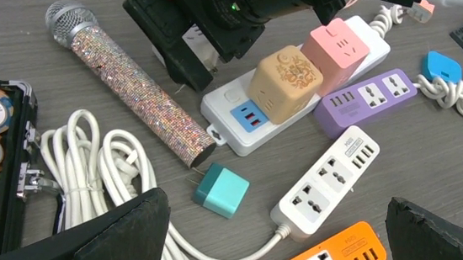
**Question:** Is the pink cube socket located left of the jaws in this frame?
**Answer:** no

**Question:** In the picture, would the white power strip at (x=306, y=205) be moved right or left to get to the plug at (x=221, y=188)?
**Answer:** left

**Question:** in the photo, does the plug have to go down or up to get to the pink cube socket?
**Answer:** up

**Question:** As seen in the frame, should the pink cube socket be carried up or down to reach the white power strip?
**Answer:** down

